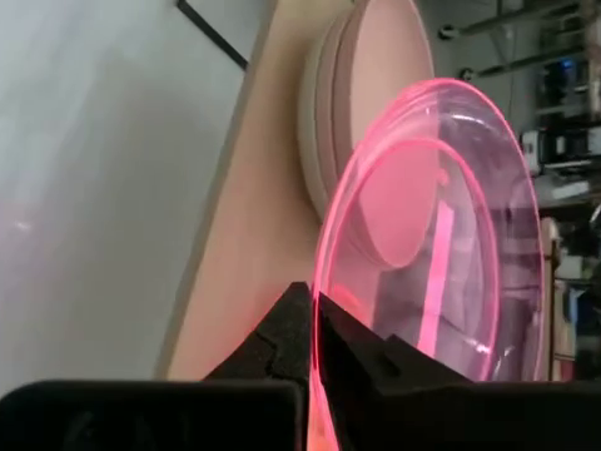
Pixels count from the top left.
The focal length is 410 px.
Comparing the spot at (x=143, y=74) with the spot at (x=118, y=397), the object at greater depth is the spot at (x=143, y=74).
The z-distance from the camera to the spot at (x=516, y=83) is 442 cm.
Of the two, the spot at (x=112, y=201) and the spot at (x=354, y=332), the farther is the spot at (x=112, y=201).
